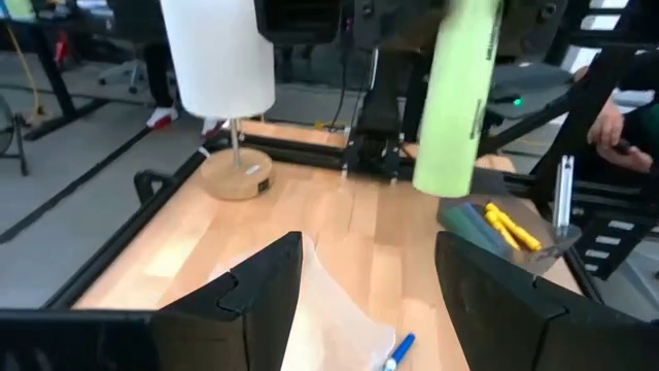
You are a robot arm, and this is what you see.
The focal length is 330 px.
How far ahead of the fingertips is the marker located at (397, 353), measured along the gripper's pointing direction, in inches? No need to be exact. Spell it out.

Nine inches.

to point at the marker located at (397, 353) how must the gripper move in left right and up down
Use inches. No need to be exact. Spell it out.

Right: three inches, then down: eleven inches.

